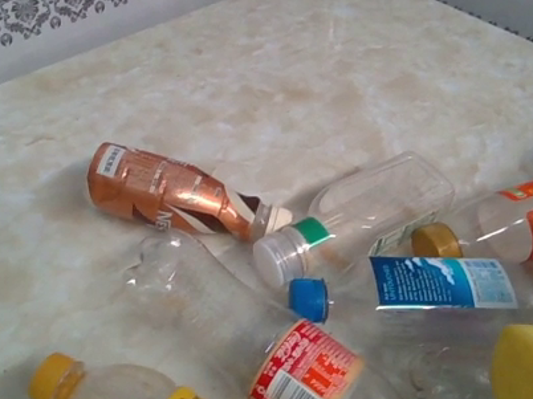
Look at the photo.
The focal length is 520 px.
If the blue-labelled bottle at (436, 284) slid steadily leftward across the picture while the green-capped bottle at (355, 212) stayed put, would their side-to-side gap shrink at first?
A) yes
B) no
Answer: A)
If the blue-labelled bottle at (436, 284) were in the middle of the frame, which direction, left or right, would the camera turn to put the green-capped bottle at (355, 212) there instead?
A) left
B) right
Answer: A)
